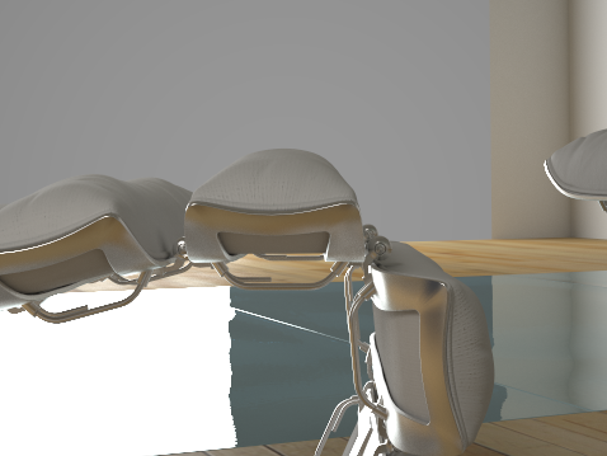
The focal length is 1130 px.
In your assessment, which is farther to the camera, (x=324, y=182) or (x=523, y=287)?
(x=523, y=287)

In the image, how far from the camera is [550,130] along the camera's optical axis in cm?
785

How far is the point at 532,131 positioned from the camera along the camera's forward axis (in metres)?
7.79

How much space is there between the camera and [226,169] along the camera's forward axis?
32.5 inches

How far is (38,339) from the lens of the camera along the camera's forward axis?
2725 mm

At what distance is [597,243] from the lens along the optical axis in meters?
7.10

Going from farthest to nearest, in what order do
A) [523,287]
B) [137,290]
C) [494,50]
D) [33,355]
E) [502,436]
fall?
[494,50]
[523,287]
[33,355]
[502,436]
[137,290]

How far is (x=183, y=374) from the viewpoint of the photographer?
222 cm

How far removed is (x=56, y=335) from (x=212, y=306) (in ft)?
2.44

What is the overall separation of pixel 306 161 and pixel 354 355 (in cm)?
17

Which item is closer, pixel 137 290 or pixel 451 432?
pixel 451 432

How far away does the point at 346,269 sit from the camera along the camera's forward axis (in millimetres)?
4954

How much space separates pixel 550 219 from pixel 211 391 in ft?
20.2

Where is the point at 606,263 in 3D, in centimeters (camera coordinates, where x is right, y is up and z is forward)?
(141, -16, 527)

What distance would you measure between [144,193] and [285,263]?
4410 mm

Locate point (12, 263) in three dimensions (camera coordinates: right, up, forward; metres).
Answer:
(-0.21, -0.02, 0.80)

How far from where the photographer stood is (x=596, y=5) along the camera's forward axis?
7.61 m

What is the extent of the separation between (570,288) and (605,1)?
408cm

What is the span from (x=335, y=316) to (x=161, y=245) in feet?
7.46

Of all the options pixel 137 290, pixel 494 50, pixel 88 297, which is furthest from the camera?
pixel 494 50

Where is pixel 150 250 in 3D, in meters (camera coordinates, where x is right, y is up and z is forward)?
(-0.12, -0.02, 0.86)

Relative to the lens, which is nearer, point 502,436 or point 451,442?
point 451,442

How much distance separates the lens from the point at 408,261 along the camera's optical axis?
3.27 ft
